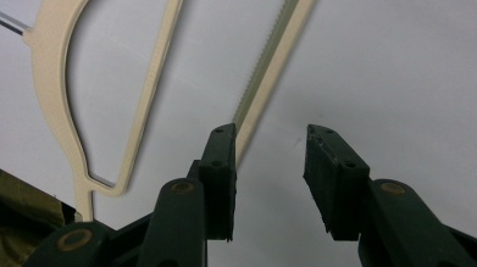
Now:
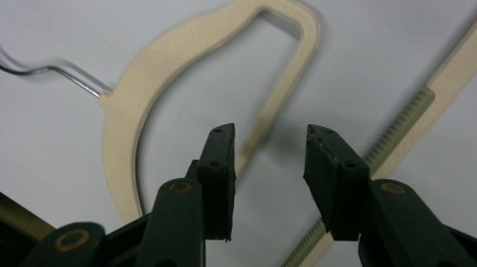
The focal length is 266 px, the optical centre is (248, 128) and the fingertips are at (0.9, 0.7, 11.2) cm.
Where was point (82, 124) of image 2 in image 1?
[13, 63]
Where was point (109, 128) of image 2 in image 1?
[37, 63]
